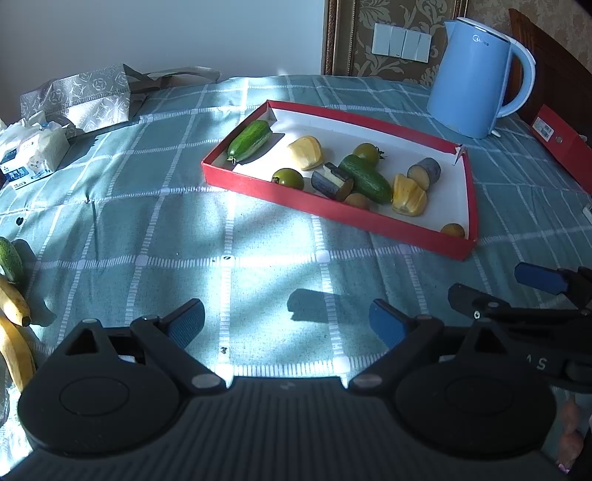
the small cucumber at column 255, row 134 grasp width:
0.031 m
the small cucumber at column 255, row 134 observed depth:
0.340 m
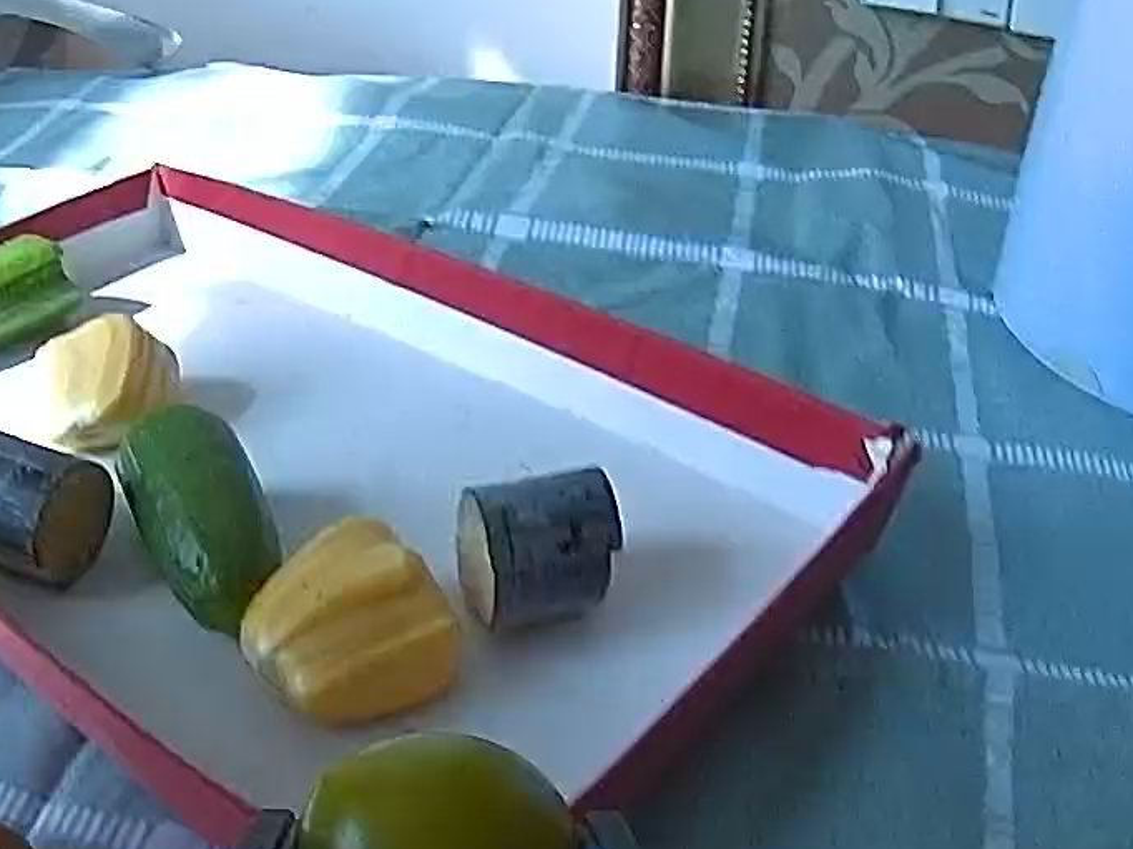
the small cucumber at column 185, row 476 observed depth:
0.308 m
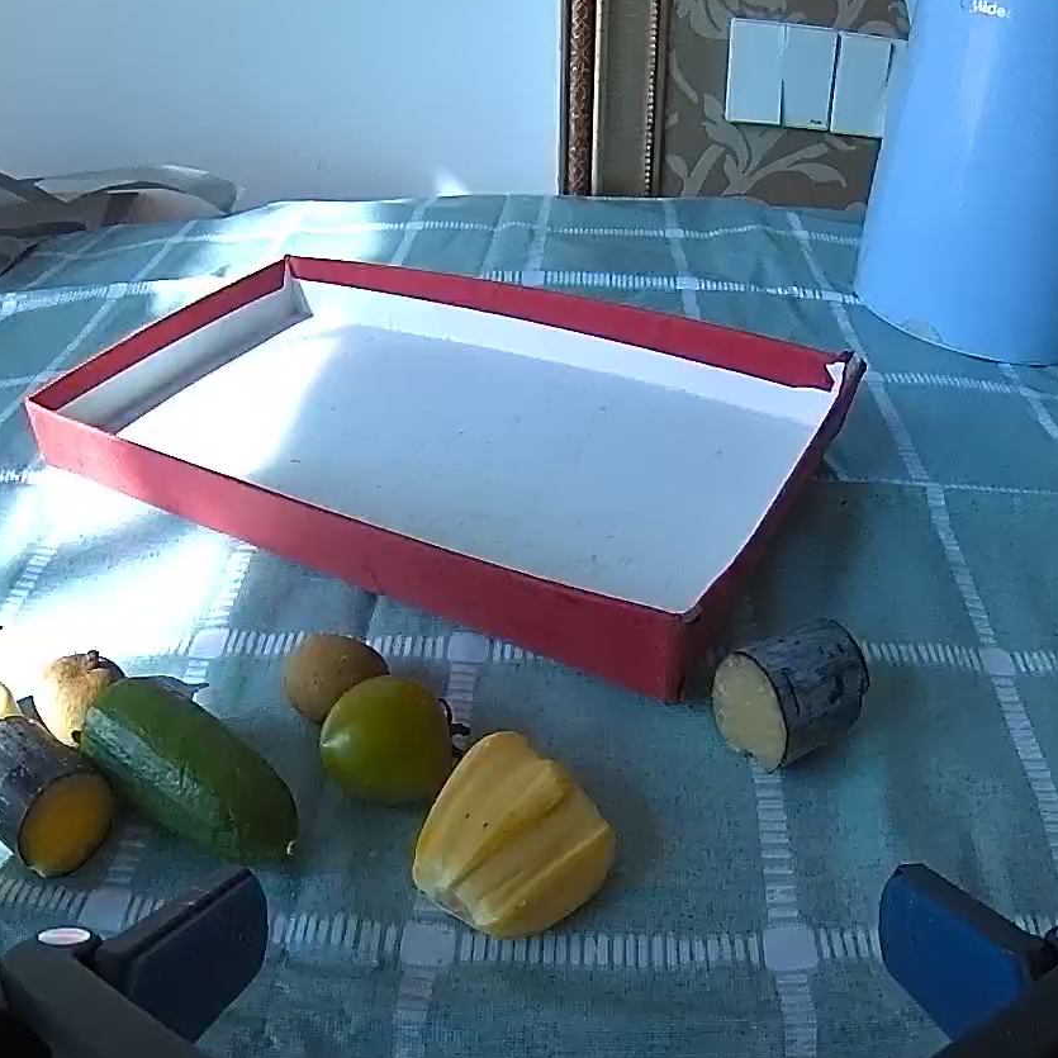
the green tomato at column 383, row 745 observed depth:
0.242 m
